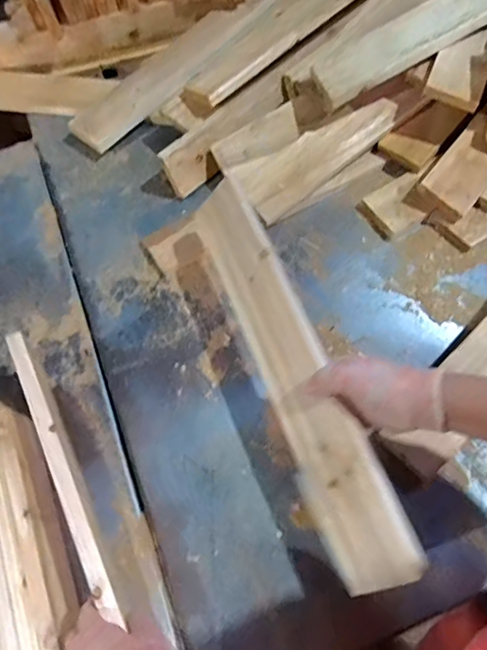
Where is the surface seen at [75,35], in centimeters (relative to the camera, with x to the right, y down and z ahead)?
(-33.6, -58.0, 98.3)

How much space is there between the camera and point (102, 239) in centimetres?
80.9

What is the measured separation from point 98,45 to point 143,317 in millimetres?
651

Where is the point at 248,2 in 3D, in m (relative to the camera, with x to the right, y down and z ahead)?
(0.010, -0.662, 1.008)

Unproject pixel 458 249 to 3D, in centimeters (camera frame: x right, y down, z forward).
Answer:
(33.1, -11.6, 75.6)

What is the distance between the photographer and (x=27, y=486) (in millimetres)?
576

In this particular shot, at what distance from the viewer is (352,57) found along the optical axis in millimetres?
758

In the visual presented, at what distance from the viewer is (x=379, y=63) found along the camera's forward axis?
2.523 ft

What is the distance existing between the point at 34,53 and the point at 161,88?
300mm

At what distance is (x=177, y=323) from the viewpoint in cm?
73.0

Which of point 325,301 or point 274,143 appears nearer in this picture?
point 325,301

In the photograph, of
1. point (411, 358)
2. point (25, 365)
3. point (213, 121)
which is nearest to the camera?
point (25, 365)

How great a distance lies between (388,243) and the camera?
2.558 ft

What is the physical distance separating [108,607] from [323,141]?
71.2 centimetres

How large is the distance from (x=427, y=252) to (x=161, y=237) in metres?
0.423

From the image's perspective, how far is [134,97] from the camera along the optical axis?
905 millimetres

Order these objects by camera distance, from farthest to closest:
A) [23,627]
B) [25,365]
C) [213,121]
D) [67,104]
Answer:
[67,104]
[213,121]
[25,365]
[23,627]

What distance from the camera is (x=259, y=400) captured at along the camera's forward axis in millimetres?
666

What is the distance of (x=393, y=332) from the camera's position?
708mm

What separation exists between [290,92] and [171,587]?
2.595 ft

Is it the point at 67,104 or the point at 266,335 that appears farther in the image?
the point at 67,104

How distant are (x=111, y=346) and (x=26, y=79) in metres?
0.604

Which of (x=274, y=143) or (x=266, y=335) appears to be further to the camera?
(x=274, y=143)
